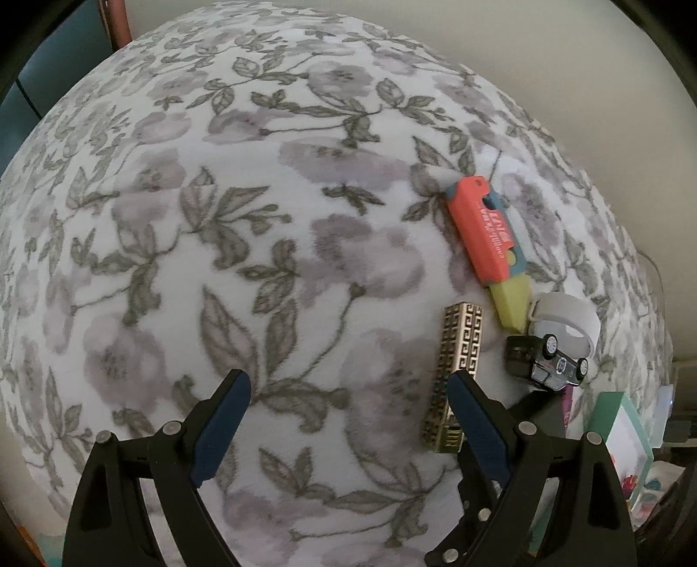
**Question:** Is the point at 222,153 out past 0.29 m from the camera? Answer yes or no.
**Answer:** no

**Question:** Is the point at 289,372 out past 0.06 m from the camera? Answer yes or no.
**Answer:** yes

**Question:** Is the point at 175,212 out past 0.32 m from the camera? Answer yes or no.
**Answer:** no

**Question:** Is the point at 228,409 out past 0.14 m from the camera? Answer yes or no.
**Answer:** no

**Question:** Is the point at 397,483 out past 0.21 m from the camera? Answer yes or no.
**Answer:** no

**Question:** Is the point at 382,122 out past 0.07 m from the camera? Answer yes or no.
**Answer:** yes

